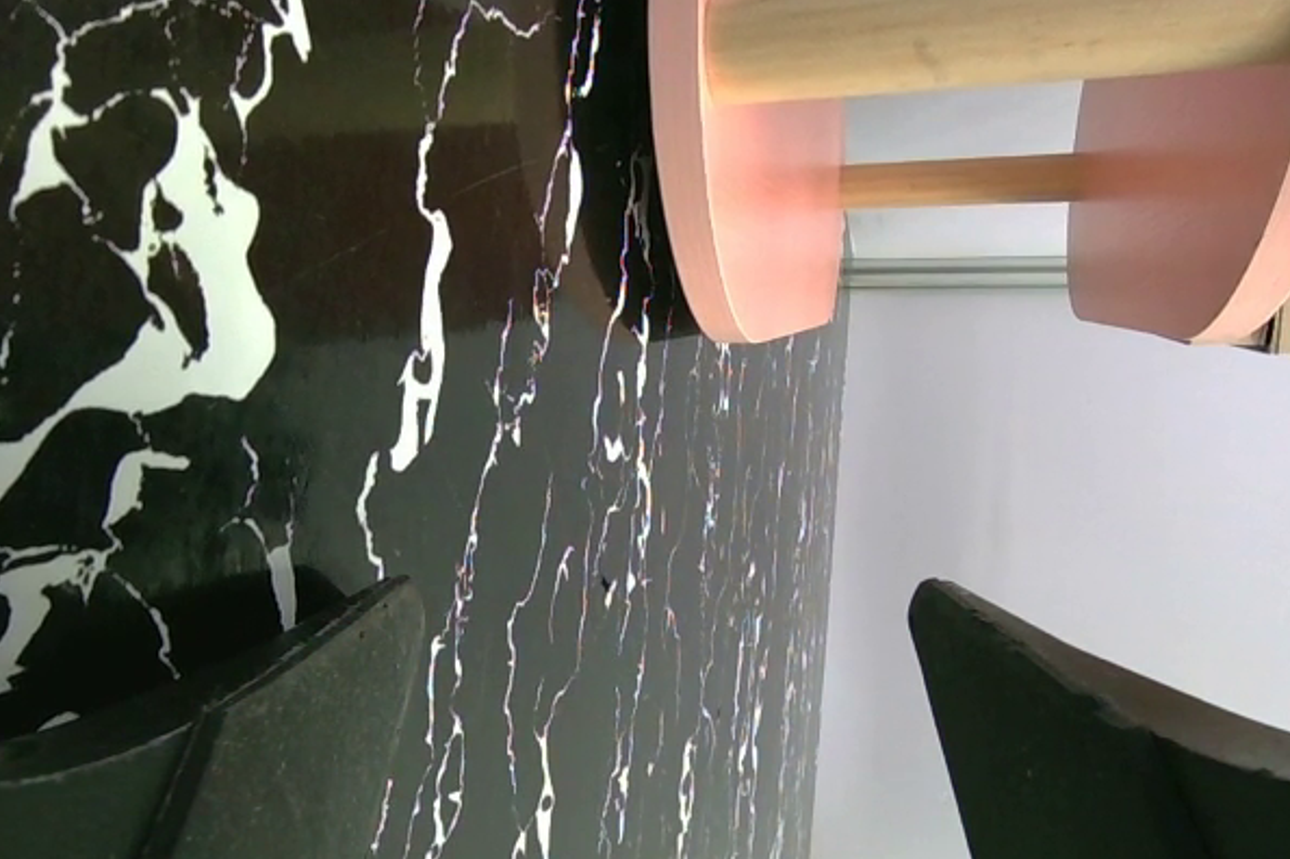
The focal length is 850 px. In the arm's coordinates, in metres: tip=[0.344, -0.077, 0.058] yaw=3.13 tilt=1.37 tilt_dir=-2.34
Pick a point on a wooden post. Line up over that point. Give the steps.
Wooden post: pixel (1007, 24)
Going straight down, the gripper lands at: (406, 584)
Error right in the image ≈ 0.093 m
Error up in the image ≈ 0.135 m
Image right, in the arm's axes = (cos(yaw), sin(yaw)) = (cos(3.13), sin(3.13)) = (-1.000, 0.012)
Image up, in the arm's axes = (-sin(yaw), cos(yaw)) = (-0.012, -1.000)
Move = error right · image right + error up · image up = 0.093 · (-1.000, 0.012) + 0.135 · (-0.012, -1.000) = (-0.095, -0.134) m
New position = tip + move = (0.344, -0.077) + (-0.095, -0.134) = (0.249, -0.211) m
Length of the move = √((-0.095)² + (-0.134)²) = 0.164 m
Lined up already (within 0.02 m)? 0.164 ≥ 0.02, so no
